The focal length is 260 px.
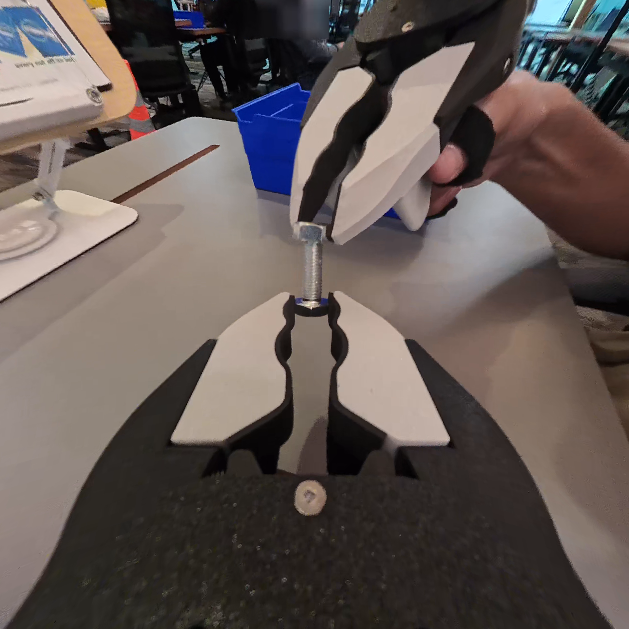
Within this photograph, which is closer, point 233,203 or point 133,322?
point 133,322

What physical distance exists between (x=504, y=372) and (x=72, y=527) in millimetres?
267

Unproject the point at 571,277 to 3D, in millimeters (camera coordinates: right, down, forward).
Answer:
(365, -52, 375)

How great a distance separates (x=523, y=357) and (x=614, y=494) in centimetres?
10.1

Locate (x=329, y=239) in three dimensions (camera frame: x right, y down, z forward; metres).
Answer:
(0.006, -0.033, 0.115)

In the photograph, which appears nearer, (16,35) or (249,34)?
(16,35)

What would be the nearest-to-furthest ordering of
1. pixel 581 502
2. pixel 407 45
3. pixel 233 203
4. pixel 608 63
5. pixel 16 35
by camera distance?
1. pixel 407 45
2. pixel 581 502
3. pixel 16 35
4. pixel 233 203
5. pixel 608 63

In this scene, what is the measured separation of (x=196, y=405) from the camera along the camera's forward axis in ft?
0.232

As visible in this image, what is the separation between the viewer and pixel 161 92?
7.239 feet

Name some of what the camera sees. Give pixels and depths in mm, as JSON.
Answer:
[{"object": "nut", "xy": [310, 309], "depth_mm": 125}, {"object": "grey table", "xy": [136, 306], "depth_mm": 254}]

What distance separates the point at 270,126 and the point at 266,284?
0.695ft

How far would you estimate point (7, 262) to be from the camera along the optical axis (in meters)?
0.283

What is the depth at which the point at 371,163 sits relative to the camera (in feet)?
0.345

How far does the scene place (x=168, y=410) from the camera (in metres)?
0.069

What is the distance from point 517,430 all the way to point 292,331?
18.7cm

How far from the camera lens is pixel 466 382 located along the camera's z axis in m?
0.215

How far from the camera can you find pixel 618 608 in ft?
0.443

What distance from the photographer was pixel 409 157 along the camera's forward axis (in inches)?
4.00
